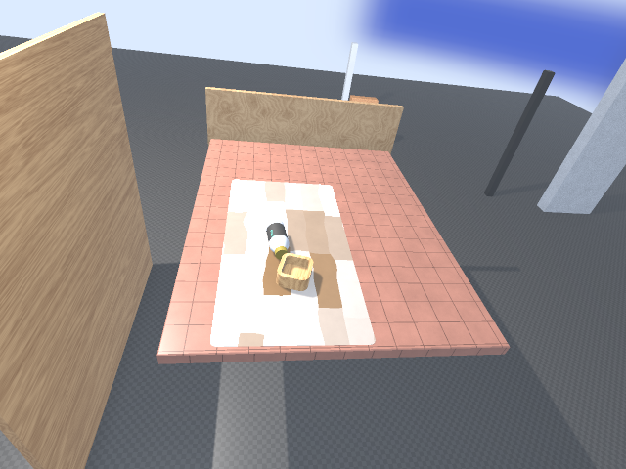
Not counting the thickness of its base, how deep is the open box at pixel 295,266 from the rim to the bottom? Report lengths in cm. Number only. 2.5
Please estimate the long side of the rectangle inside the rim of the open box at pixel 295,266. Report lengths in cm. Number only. 6.0
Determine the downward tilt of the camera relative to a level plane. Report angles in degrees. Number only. 37
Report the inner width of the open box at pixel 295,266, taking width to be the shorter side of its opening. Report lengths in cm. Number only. 5.4
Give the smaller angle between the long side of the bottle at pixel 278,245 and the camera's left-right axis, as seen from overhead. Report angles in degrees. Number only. 77
